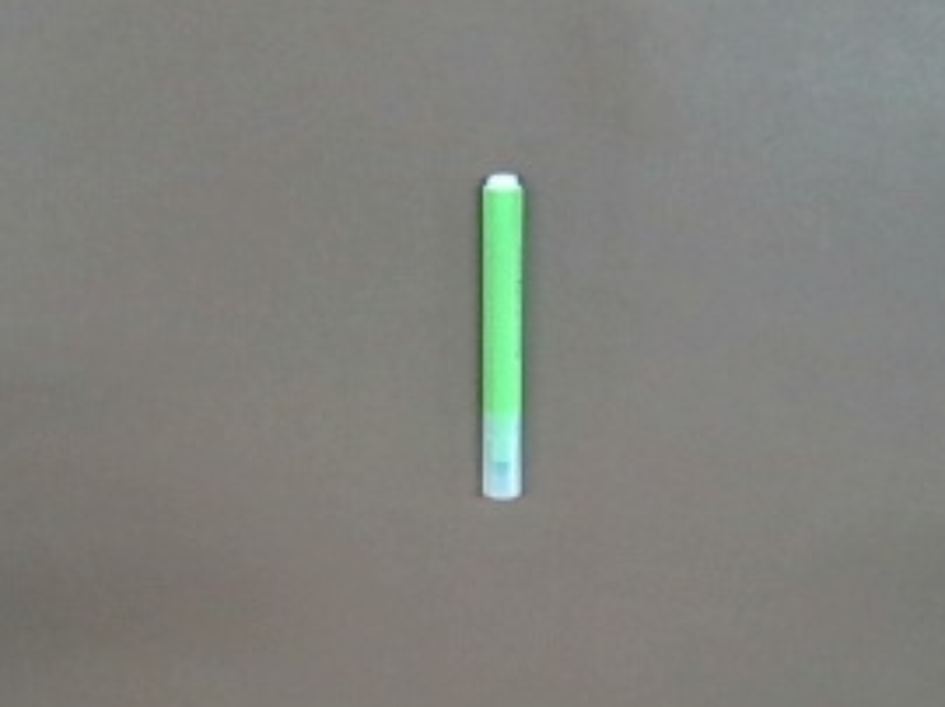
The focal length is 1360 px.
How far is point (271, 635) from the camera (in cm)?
57.6
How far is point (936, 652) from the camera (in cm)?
57.9
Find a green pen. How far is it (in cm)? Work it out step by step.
Pixel: (498, 197)
Endpoints: (502, 173), (502, 498)
Size in the image = 498 - 173 = 325 px
True size ~ 13.4 cm
Depth = focal length * true size / size in the image = 1360 * 13.4 / 325 = 56.1 cm
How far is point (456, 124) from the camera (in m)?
0.55
